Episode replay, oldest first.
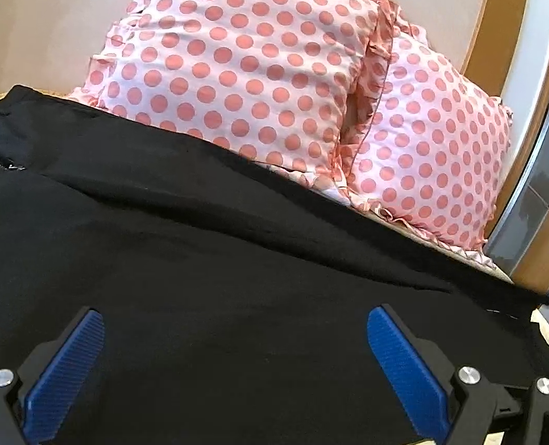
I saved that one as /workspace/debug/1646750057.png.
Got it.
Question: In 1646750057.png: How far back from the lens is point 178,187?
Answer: 28.3 centimeters

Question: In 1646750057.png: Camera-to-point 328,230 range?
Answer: 33.8 centimeters

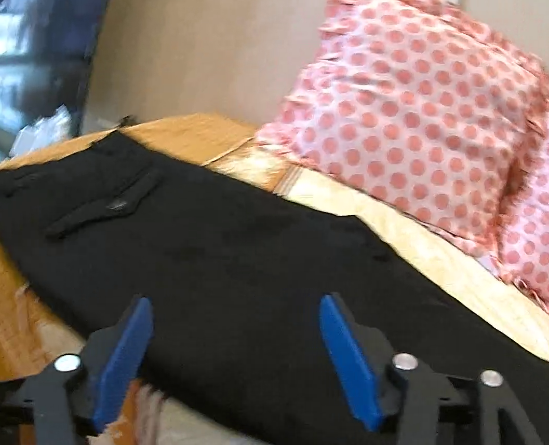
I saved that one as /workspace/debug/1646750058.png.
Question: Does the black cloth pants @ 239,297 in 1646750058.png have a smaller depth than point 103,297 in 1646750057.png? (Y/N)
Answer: N

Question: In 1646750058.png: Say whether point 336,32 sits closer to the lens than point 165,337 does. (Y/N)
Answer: N

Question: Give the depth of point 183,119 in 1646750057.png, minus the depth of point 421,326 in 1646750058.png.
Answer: 20.2 centimeters

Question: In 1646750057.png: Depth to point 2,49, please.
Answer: 44.9 centimeters

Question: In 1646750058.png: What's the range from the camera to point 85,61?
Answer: 56.3 centimeters

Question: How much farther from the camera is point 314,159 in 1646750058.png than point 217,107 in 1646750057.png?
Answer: 9.0 centimeters

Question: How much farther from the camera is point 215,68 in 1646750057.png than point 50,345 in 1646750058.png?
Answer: 30.9 centimeters

